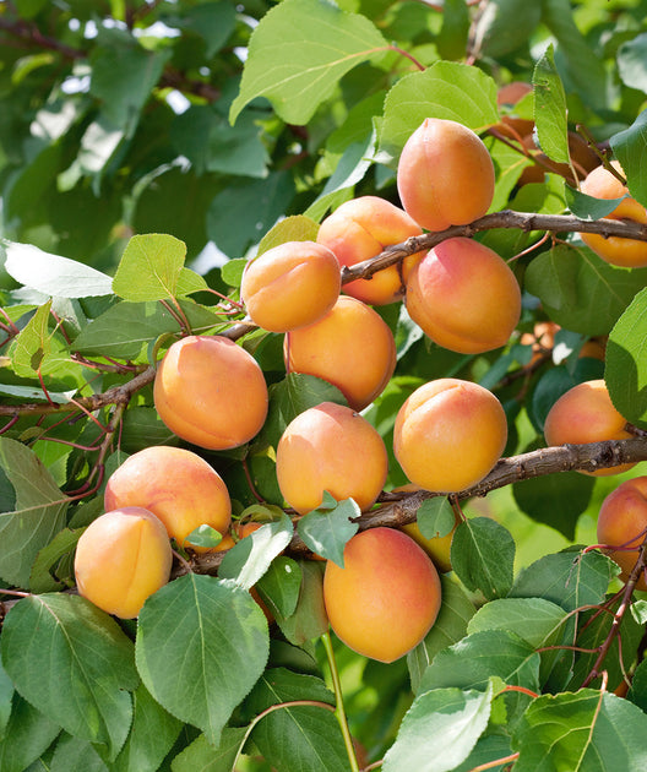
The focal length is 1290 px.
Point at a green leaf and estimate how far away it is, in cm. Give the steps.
Location: (201, 650)
Endpoints: (200, 576), (213, 744)
Span in pixels = √((213 - 200)² + (744 - 576)²) = 169 px
Real span ≈ 6.4 cm
Depth = focal length · real span / span in pixels = 1290 · 6.4 / 169 = 48.9 cm
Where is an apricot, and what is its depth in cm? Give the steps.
Location: (381, 594)
Endpoints: (380, 661), (384, 528)
Span in pixels = √((384 - 380)² + (661 - 528)²) = 133 px
Real span ≈ 5.3 cm
Depth = focal length · real span / span in pixels = 1290 · 5.3 / 133 = 51.4 cm
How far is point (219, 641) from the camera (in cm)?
49.3
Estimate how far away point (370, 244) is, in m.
0.578
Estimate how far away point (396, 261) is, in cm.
57.1
